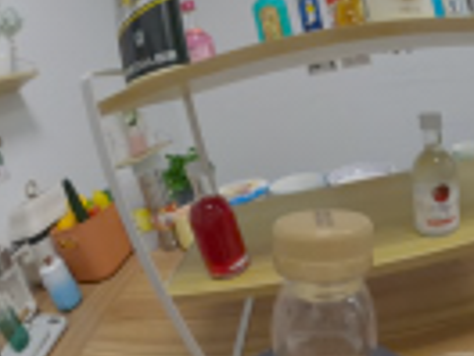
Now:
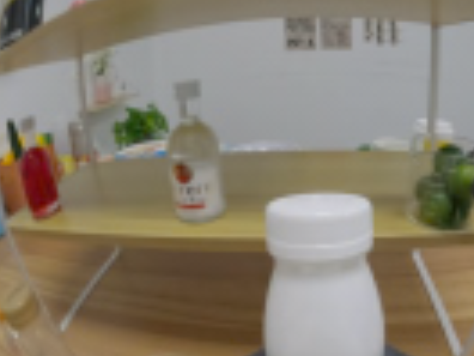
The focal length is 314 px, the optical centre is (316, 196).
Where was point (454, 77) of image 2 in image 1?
[469, 72]
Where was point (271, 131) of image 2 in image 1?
[308, 156]
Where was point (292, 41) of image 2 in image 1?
[314, 65]
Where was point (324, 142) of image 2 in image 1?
[361, 157]
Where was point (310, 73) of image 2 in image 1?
[336, 94]
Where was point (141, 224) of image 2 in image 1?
[391, 250]
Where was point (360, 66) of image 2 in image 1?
[382, 78]
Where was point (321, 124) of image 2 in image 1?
[355, 141]
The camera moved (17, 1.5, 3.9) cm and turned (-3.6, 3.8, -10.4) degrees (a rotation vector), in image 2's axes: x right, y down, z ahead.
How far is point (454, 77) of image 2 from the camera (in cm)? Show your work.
Same point in image 1: (469, 72)
Lens distortion: too large to triangulate
Depth: about 188.6 cm
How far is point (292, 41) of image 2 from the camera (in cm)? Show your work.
Same point in image 1: (314, 65)
Lens distortion: too large to triangulate
Depth: about 179.4 cm
